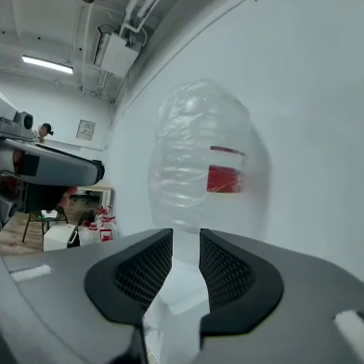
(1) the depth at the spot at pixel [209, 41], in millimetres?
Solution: 595 millimetres
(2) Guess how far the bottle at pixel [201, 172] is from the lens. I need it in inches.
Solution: 11.4 inches
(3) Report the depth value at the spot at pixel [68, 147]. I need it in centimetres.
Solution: 316.4 centimetres
